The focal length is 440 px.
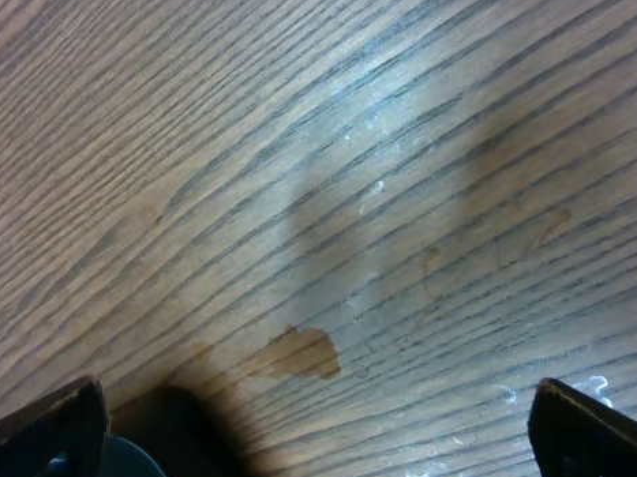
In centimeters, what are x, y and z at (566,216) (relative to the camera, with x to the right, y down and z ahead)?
(8.4, -0.8, 15.0)

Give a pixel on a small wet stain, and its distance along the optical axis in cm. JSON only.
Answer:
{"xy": [300, 353], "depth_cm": 18.7}

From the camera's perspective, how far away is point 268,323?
0.188 meters

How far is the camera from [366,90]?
0.511ft

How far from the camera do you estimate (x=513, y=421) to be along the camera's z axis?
0.171 meters

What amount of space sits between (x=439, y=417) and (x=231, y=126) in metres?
0.143

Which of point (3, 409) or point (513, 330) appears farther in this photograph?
point (3, 409)

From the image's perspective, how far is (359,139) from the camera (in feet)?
0.526

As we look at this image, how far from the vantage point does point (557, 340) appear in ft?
0.525

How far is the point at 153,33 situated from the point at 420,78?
10.3cm

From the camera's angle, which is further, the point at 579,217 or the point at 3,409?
the point at 3,409

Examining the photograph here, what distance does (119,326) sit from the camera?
0.683 ft

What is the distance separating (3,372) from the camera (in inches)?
9.28

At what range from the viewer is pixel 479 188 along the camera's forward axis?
0.154m

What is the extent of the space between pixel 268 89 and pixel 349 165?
0.136ft

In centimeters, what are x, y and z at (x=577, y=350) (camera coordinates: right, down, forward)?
(9.4, 4.1, 15.9)

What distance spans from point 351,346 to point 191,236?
0.081 meters

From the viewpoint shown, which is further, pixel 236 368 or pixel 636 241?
pixel 236 368
